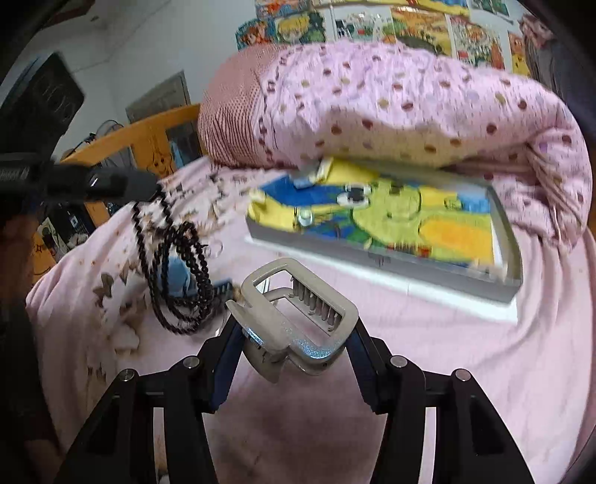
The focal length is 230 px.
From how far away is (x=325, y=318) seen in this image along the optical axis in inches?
4.52

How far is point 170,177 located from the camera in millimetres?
524

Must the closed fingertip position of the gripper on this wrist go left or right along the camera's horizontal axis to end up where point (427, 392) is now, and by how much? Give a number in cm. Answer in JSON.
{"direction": "right", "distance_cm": 4.5}

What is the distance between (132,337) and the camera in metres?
0.200

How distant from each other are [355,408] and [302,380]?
0.157 feet

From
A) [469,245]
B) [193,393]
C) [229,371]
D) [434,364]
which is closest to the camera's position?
[193,393]

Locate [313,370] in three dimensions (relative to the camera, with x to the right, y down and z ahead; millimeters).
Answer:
(9, 51, 97)

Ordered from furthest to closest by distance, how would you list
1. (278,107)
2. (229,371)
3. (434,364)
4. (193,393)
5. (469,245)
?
(278,107) > (469,245) > (434,364) > (229,371) > (193,393)

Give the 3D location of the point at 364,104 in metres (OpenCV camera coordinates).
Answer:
(0.108, -0.238, 0.281)

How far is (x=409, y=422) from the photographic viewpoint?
45 mm

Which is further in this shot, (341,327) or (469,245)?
(469,245)

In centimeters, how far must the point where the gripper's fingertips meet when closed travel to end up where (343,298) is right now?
3.4

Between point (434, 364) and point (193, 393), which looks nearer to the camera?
point (193, 393)

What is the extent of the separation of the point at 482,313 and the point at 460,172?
0.929 ft

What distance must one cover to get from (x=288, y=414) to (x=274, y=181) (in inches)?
12.62

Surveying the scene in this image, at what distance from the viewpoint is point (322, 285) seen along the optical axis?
0.117 metres

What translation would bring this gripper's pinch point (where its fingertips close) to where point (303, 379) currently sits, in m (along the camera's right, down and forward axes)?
(0.006, 0.057, 0.033)

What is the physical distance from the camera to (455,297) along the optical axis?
0.190 m

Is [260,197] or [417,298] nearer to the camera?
[417,298]

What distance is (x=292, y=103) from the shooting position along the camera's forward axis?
0.357 metres

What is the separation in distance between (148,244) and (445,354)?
0.429 metres

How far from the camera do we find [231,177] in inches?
21.00

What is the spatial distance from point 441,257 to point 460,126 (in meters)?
0.198

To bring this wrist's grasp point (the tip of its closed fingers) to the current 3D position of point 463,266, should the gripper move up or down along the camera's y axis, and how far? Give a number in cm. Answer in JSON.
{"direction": "up", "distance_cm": 3.1}

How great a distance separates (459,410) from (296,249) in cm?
24.8

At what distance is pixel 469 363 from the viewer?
0.137 m

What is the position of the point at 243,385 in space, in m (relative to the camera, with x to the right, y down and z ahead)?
(-0.041, 0.102, 0.163)
